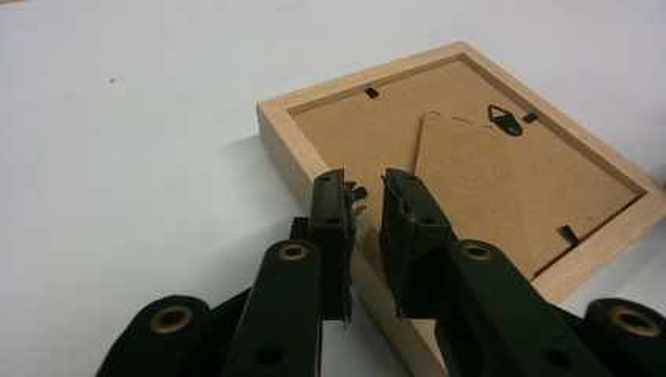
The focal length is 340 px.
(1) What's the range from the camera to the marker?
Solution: I'd need a view that shows the marker, and this one doesn't.
(2) Say whether the surface at (294, 21) is located less than 0.5 m from the camera that shot this. Return a boolean.
Solution: true
(3) Give the depth of the metal hanging hook relative to the camera.
Solution: 0.150 m
(4) Estimate the distance between the camera and the surface at (374, 49).
Solution: 0.229 m
